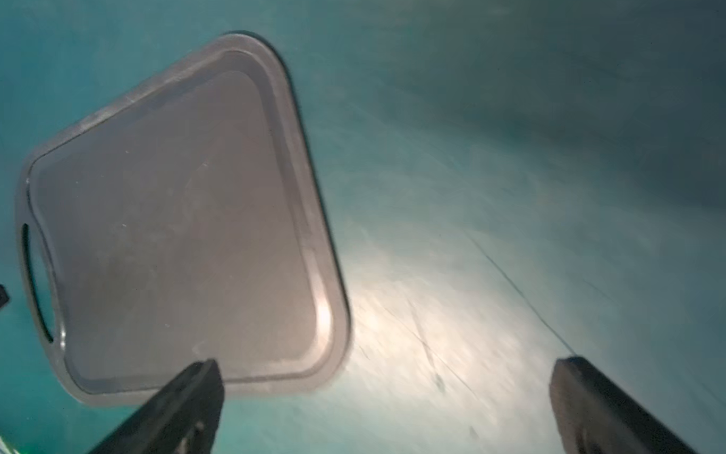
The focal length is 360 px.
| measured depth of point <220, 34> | 0.215 m |
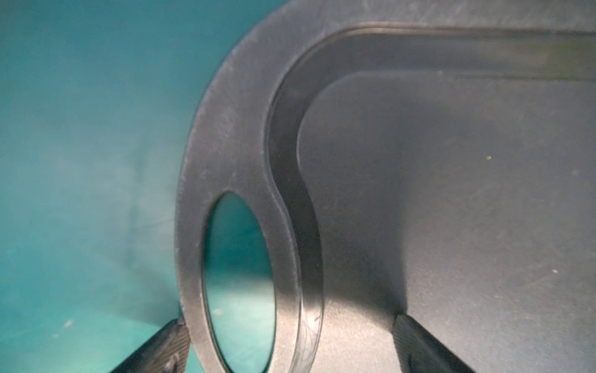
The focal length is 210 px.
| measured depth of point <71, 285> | 0.086 m |
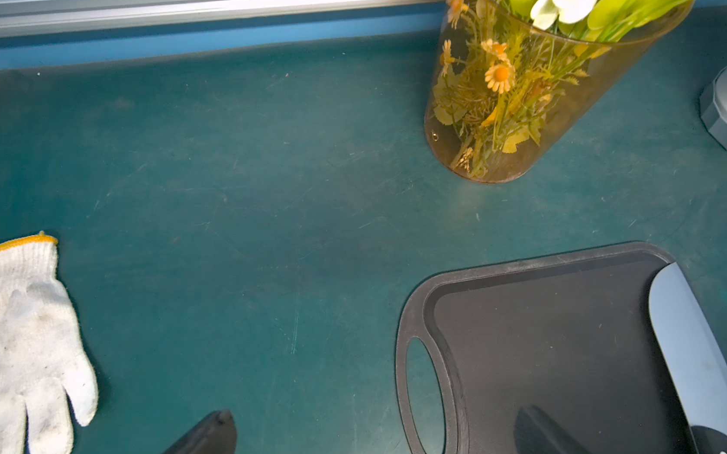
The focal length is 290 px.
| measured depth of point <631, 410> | 0.244 m |
